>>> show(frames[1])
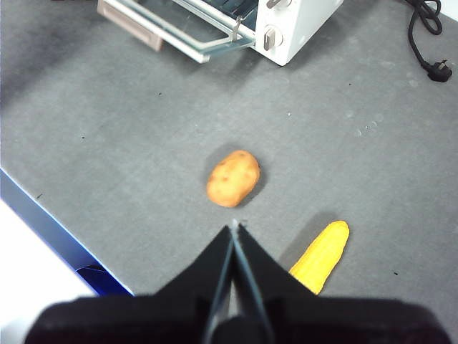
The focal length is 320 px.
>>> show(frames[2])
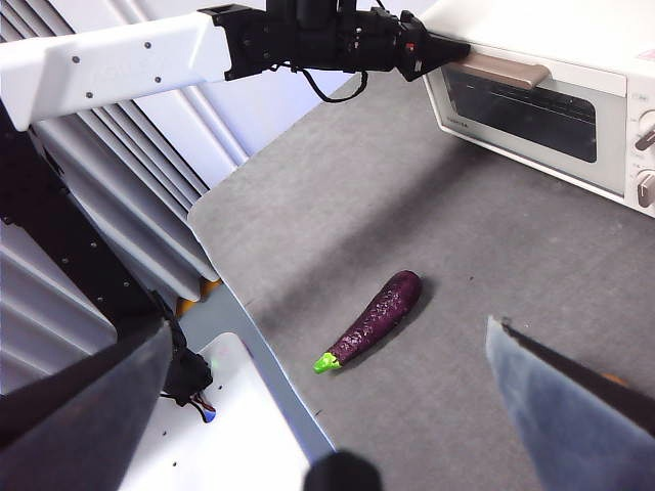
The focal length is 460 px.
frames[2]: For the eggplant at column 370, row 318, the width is 37 mm.
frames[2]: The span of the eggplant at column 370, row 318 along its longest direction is 152 mm.
